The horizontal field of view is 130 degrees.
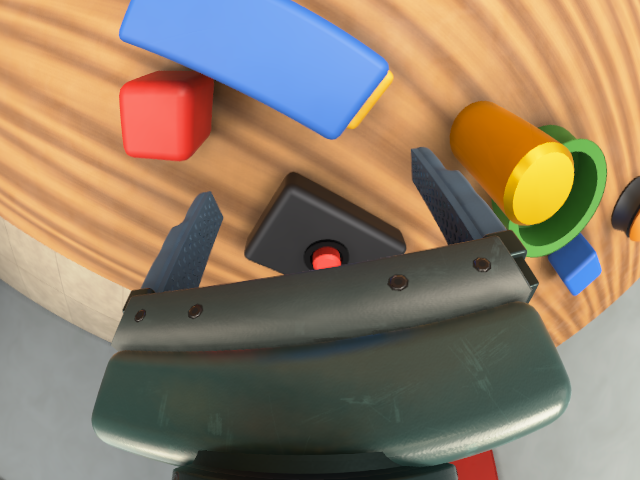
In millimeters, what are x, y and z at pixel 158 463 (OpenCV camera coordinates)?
(-1439, 1992, 1651)

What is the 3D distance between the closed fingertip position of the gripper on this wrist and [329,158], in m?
0.10

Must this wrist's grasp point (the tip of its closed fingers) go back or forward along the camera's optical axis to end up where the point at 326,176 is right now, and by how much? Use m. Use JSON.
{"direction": "forward", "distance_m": 0.105}

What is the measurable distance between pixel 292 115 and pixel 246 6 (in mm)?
57

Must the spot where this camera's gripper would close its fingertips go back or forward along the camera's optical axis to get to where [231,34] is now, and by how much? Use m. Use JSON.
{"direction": "back", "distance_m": 0.055}

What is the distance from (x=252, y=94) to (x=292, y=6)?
4.5 cm

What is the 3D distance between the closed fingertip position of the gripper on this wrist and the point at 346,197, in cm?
12.5

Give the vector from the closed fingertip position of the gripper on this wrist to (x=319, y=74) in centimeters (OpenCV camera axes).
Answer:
(0.5, -4.2, -4.0)

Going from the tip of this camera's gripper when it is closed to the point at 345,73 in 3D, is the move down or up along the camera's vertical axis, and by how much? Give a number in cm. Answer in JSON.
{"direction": "up", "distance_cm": 4.3}

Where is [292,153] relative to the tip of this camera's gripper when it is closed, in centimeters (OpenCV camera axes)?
(-1.9, -4.5, 8.9)

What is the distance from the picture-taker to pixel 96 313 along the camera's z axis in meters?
1.80

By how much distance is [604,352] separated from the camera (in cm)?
102.8

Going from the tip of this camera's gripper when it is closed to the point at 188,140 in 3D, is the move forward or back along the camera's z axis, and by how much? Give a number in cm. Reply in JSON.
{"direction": "forward", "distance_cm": 2.0}

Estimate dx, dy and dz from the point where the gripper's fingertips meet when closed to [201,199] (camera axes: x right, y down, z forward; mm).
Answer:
(-59, 9, -6)

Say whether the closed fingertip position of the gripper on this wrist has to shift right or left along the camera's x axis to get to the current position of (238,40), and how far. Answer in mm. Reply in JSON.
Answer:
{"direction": "left", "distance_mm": 30}

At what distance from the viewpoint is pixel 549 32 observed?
0.15 metres

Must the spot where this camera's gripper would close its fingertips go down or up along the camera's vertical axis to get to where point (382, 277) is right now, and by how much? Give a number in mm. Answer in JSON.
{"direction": "down", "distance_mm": 39}

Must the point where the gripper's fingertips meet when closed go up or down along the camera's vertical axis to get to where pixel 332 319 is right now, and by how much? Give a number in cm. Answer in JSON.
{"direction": "down", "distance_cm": 4.7}

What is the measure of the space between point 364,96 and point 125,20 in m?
0.12

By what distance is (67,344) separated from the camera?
5.941ft
